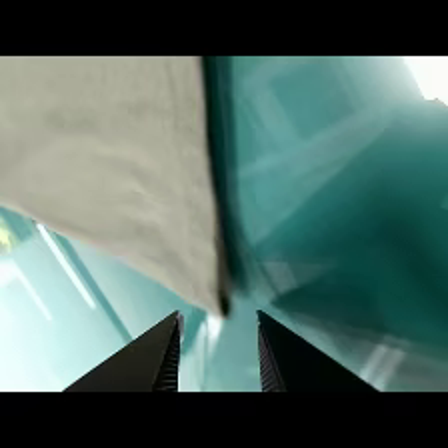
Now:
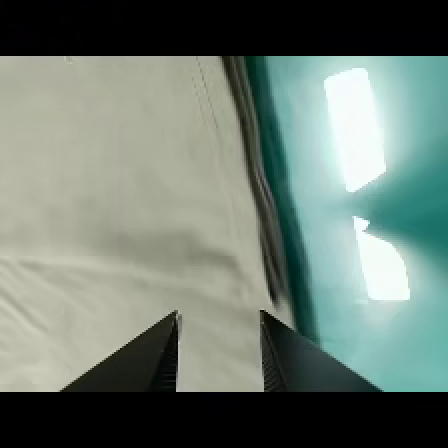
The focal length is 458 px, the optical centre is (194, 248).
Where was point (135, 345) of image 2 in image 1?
on the gripper
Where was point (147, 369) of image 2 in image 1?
on the gripper
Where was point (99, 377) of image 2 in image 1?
on the gripper
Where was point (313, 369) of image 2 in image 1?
on the gripper
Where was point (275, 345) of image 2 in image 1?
on the gripper
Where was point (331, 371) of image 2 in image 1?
on the gripper
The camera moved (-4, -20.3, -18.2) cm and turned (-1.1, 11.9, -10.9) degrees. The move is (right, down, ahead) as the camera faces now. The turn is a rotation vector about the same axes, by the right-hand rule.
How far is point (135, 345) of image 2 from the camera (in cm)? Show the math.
In image 1: it moves with the camera, so can't triangulate
Depth by eye: about 13.5 cm
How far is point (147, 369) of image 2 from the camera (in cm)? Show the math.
In image 1: it moves with the camera, so can't triangulate
Depth by eye: about 12.1 cm
